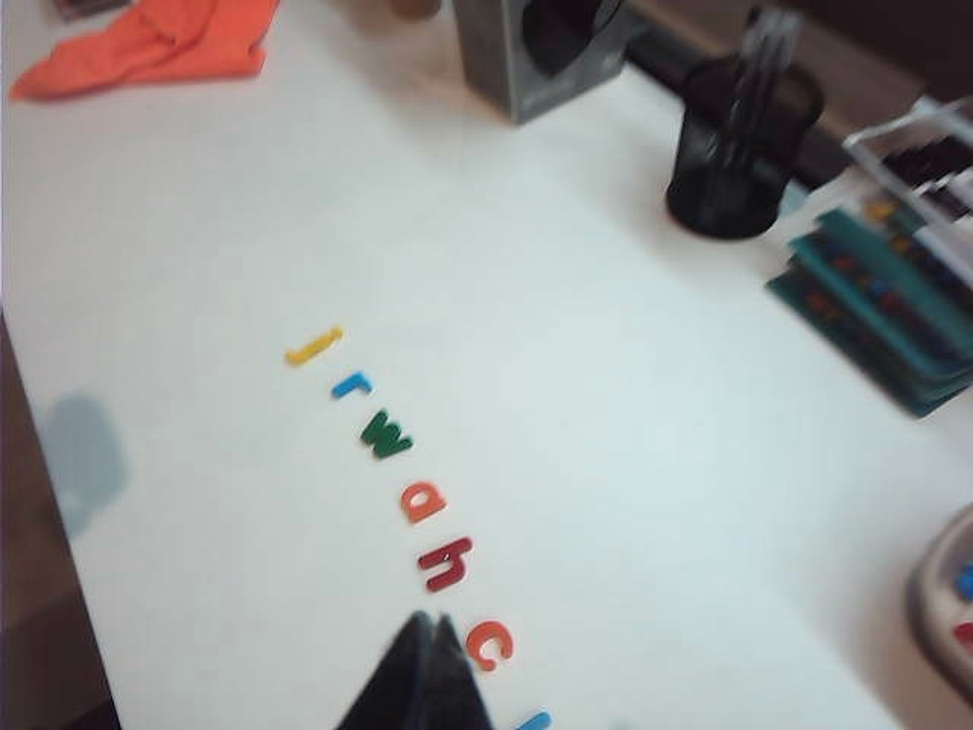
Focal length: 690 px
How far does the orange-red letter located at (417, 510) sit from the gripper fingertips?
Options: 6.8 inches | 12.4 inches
12.4 inches
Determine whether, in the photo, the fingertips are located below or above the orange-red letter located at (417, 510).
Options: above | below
below
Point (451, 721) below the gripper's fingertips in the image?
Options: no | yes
yes
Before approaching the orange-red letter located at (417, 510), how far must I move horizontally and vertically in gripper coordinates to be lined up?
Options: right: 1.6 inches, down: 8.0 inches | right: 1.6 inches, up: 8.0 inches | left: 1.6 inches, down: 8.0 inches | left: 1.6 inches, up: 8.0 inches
left: 1.6 inches, down: 8.0 inches
